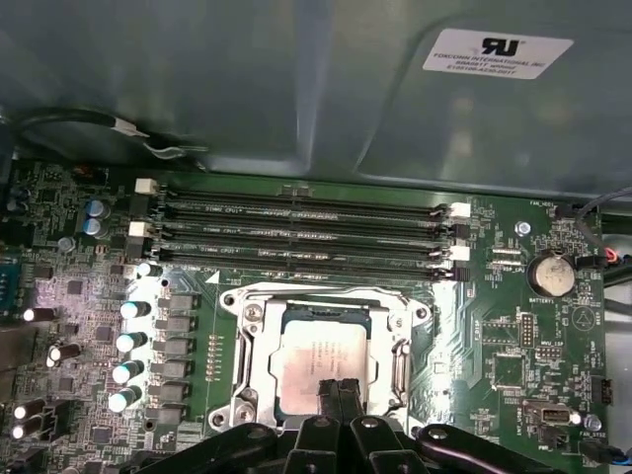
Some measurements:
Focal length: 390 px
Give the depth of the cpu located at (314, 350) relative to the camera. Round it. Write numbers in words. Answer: eighteen centimetres
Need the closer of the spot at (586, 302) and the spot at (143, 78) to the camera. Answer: the spot at (143, 78)
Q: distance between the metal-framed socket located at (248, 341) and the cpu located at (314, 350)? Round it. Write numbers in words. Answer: three centimetres
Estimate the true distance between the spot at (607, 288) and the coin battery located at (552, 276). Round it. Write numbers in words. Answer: five centimetres
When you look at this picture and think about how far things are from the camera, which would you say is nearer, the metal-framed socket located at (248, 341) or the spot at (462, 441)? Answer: the spot at (462, 441)
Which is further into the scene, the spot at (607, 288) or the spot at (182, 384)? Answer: the spot at (607, 288)
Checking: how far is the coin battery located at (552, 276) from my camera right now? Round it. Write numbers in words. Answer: twenty centimetres
